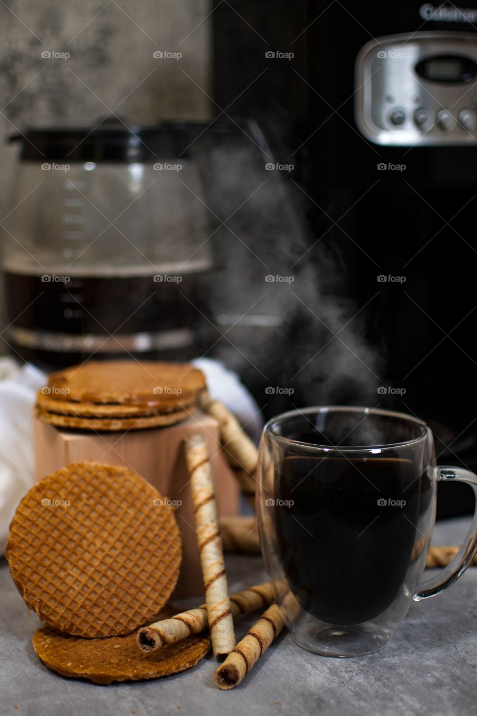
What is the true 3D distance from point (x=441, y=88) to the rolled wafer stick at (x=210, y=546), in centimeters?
About 30.7 centimeters
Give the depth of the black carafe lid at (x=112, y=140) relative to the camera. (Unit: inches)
About 29.8 inches
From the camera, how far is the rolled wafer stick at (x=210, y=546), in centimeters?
About 59.3 centimeters
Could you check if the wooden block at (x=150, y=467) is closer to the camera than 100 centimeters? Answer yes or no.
Yes
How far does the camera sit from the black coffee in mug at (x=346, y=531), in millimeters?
About 545 millimeters
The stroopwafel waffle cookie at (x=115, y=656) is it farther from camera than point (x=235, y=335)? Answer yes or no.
No
